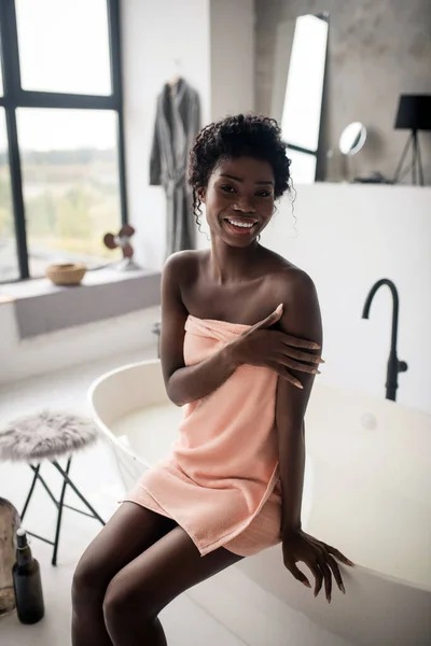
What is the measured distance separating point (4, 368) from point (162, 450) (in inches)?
62.4

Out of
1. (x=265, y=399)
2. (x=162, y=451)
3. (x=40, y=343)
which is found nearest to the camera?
(x=265, y=399)

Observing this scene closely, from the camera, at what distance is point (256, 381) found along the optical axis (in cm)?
128

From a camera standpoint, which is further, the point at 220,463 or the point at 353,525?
the point at 353,525

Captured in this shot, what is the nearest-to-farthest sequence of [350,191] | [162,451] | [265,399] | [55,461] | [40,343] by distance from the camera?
[265,399], [55,461], [162,451], [350,191], [40,343]

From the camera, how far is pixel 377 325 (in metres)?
3.01

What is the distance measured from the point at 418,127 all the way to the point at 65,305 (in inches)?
86.9

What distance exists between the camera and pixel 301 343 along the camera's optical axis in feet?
3.96

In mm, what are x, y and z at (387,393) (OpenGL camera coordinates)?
(593, -244, -2094)

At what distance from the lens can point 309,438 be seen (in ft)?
7.74

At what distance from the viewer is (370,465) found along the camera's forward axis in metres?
2.18

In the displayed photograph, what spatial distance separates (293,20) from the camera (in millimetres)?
3406

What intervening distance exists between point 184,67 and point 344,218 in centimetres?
149

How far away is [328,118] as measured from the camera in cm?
332

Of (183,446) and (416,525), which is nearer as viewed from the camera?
(183,446)

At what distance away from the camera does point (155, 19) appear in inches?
151

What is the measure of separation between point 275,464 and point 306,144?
253 centimetres

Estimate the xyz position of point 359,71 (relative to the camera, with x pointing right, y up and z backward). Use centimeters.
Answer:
(74, 130, -314)

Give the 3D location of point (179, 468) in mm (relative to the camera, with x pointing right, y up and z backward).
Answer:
(-82, -333, -1385)

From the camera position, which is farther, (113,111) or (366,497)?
(113,111)

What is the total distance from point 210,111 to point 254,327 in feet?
8.86

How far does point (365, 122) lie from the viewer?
3148mm

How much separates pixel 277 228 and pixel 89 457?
5.22 feet
